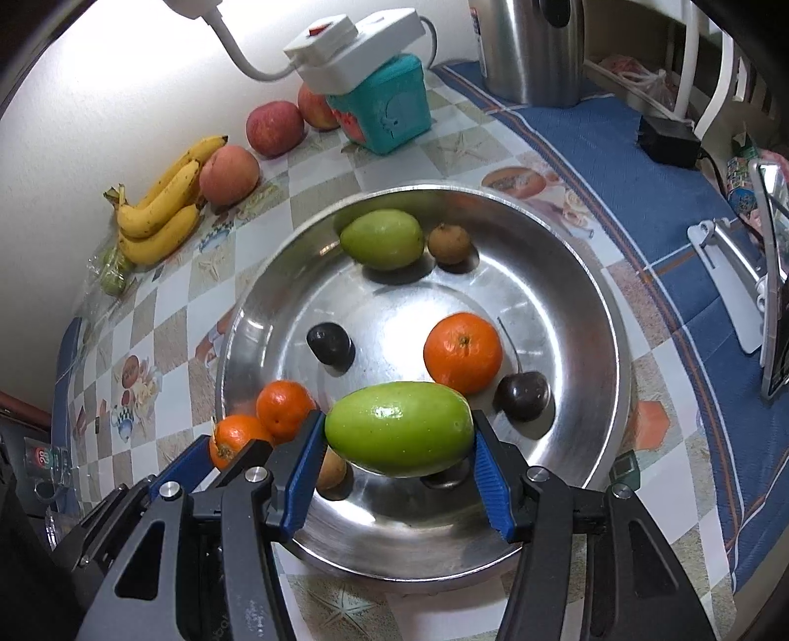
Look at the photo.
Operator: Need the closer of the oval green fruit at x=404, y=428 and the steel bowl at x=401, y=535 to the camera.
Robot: Pretty sure it's the oval green fruit.
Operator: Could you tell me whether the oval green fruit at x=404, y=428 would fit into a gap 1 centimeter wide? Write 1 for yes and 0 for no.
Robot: 0
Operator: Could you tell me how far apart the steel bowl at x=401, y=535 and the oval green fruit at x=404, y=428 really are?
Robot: Close to 89 millimeters.
